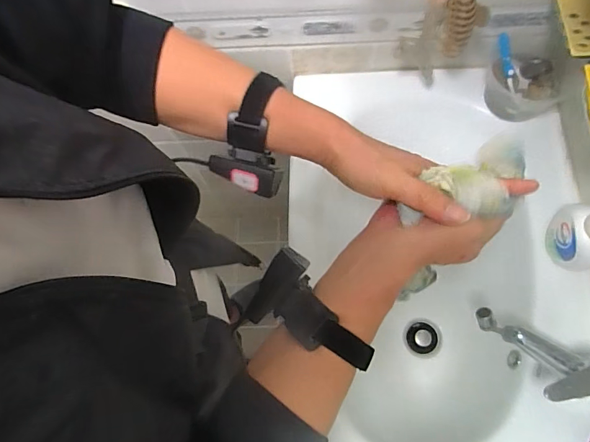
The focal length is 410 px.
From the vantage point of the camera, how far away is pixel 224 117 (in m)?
0.364

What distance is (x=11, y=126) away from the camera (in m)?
0.205

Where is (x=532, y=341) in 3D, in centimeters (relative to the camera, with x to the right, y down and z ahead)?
(32.1, 16.4, 53.8)

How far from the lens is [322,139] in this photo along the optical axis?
1.153 feet

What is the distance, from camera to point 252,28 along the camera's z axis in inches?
26.76

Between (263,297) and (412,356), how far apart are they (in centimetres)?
51.0

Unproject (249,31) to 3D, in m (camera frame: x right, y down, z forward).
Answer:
(-0.075, -0.316, 0.687)

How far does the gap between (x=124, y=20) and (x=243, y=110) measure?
0.122m

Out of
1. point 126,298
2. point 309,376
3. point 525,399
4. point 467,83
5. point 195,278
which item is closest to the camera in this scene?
point 126,298

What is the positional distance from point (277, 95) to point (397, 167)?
12.2cm

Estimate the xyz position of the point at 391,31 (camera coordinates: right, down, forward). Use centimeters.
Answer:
(16.3, -31.8, 68.3)

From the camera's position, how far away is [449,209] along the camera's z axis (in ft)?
1.039

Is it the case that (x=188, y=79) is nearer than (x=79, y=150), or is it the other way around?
(x=79, y=150)

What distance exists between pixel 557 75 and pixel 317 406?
0.740 m

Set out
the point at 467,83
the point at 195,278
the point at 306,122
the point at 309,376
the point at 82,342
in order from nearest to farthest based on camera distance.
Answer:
the point at 82,342 → the point at 309,376 → the point at 306,122 → the point at 195,278 → the point at 467,83

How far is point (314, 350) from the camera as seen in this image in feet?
1.051

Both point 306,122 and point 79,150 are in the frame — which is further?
point 306,122

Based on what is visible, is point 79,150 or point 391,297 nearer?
point 79,150

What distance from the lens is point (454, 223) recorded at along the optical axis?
0.321m

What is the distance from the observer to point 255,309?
0.362 metres

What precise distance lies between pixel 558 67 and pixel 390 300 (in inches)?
25.75

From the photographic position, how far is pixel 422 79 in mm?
755

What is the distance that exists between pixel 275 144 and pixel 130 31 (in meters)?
0.153
